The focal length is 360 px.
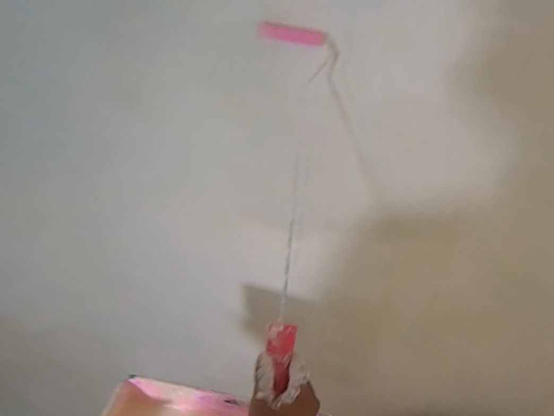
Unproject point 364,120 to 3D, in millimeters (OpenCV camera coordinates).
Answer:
(169, -169, 697)

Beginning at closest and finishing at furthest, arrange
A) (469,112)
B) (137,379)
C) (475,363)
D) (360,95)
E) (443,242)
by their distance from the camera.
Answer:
1. (137,379)
2. (360,95)
3. (469,112)
4. (443,242)
5. (475,363)

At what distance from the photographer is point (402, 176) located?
0.81 meters

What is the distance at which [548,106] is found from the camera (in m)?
0.67

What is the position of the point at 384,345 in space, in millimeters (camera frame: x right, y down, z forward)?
(312, 396, 1040)

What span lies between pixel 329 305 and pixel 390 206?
0.32 metres

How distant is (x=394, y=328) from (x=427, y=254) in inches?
9.63

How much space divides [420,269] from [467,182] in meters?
0.26

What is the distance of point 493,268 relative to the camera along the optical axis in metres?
0.91

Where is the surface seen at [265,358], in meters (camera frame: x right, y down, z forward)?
(-0.013, 0.163, 0.389)

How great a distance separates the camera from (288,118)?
0.65 m

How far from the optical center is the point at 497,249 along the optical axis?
0.89m

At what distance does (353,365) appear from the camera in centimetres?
105.5

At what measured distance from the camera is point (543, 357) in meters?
0.93

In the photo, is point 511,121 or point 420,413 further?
point 420,413

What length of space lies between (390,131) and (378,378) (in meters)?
0.74

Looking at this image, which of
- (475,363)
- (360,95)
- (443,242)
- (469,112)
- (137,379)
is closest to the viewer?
(137,379)

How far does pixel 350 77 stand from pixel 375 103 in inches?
3.41

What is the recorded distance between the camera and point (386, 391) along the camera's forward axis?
107.5 cm

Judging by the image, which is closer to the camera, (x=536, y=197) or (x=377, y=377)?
(x=536, y=197)

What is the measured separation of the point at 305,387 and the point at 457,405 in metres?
0.92

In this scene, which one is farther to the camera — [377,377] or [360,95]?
[377,377]

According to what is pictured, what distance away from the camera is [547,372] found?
0.93 meters
